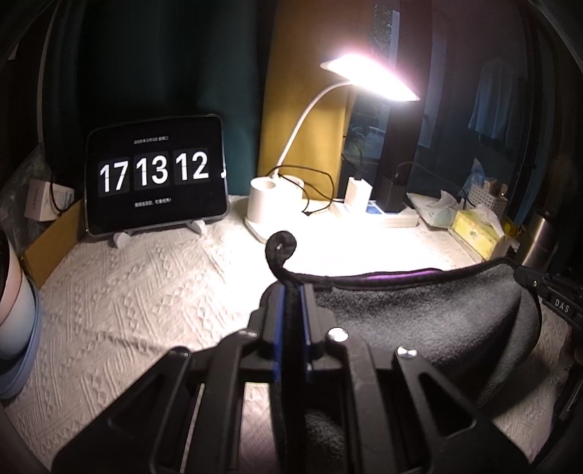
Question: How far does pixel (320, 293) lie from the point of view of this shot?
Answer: 13.6 cm

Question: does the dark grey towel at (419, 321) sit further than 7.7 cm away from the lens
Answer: yes

